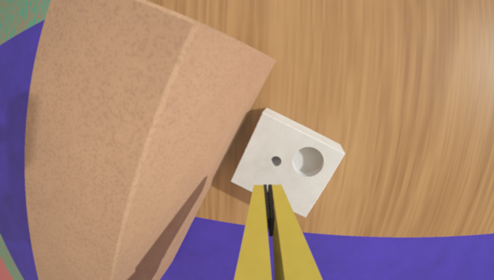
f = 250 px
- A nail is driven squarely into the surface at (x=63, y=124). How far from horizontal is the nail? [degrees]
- approximately 90 degrees
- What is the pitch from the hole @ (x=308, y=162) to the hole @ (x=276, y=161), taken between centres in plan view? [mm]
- approximately 24mm
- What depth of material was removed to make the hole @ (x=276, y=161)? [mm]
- approximately 14mm
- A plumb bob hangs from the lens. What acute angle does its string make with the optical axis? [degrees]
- approximately 19 degrees
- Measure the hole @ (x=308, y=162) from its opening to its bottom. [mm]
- approximately 9mm
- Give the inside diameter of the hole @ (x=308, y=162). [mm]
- approximately 23mm
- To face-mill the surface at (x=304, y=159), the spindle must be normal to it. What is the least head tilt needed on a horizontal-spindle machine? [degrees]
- approximately 90 degrees
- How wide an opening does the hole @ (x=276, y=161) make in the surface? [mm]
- approximately 8mm
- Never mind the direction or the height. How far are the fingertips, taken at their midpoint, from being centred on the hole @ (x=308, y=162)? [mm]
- approximately 24mm
